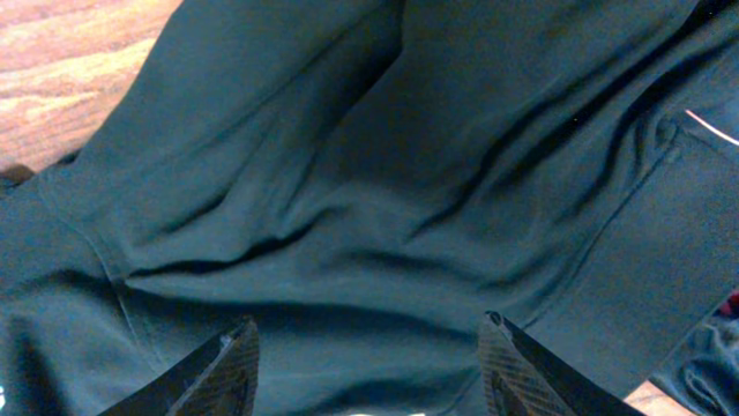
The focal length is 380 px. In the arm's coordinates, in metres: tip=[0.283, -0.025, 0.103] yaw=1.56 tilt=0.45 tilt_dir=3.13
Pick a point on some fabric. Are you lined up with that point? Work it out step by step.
Fabric: pixel (371, 169)
Going straight down, the gripper lands at: (366, 274)
Gap right in the picture ~ 0.001 m
Gap up in the picture ~ 0.059 m
Picture right, in the arm's axes = (cos(yaw), sin(yaw)) = (cos(1.56), sin(1.56)) = (0.011, 1.000)
Picture up, in the arm's axes = (-sin(yaw), cos(yaw)) = (-1.000, 0.011)
Move = gap right * picture right + gap up * picture up = 0.001 * (0.011, 1.000) + 0.059 * (-1.000, 0.011) = (-0.059, 0.002) m
Target = tip + move = (0.283, -0.025) + (-0.059, 0.002) = (0.224, -0.023) m
Distance to move = sqrt((-0.059)**2 + 0.002**2) = 0.059 m
Lined up (within 0.02 m)? 0.059 >= 0.02, so no
